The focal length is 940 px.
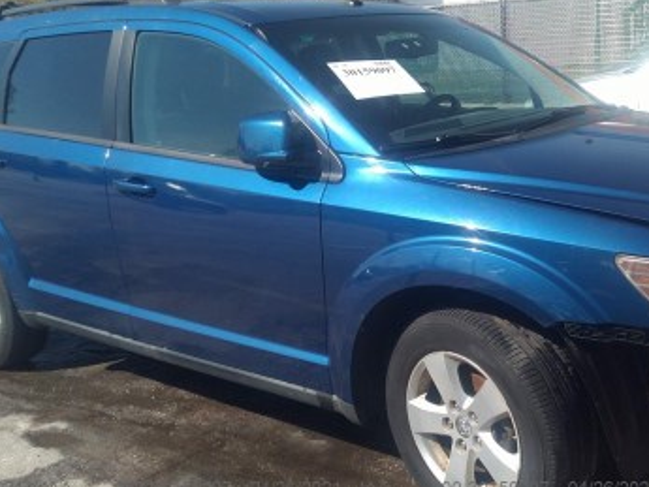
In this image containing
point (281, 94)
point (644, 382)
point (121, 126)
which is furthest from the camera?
point (121, 126)

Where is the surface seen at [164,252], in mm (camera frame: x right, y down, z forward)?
(-647, 40, 3910)

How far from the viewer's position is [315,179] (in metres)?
3.34

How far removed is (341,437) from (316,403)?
552mm

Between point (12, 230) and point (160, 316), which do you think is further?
point (12, 230)

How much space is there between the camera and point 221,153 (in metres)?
3.72

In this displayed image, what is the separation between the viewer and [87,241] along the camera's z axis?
4302 millimetres

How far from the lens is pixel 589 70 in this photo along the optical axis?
15.1 meters

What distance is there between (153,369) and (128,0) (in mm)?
1929

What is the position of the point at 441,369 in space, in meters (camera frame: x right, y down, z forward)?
(0.38, 0.41, 3.05)

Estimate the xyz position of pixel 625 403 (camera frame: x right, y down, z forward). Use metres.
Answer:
(0.89, 0.47, 2.69)

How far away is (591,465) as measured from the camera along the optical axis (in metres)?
2.80

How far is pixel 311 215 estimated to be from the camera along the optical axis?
3.31 meters

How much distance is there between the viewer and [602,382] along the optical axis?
270 centimetres

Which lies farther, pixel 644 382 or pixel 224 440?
pixel 224 440

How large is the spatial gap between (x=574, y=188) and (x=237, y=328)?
1.50 metres

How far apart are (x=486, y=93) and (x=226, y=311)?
57.0 inches

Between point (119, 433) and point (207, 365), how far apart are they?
68 cm

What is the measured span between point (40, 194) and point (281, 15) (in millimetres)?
1486

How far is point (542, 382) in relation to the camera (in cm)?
273

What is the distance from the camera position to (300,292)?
342cm

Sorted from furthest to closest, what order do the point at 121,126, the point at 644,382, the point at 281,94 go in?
the point at 121,126, the point at 281,94, the point at 644,382
